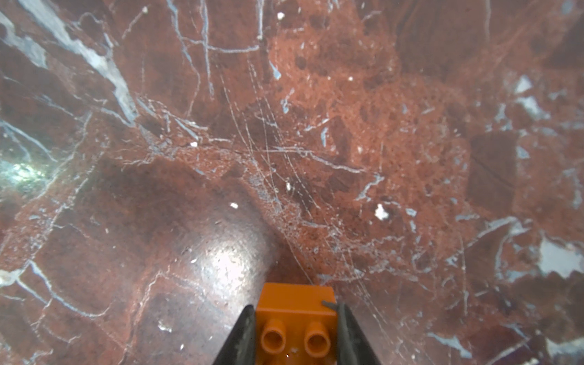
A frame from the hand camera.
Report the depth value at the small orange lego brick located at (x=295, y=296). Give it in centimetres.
The depth is 9.4cm.
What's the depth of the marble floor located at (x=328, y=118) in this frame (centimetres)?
That's 9.8cm.
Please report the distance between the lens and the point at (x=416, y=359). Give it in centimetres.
The depth is 10.7cm.
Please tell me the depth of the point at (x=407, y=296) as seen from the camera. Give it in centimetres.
10.4cm from the camera.
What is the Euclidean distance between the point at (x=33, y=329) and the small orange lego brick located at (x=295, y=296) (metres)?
It's about 0.136m.
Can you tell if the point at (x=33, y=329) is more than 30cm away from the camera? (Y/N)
N
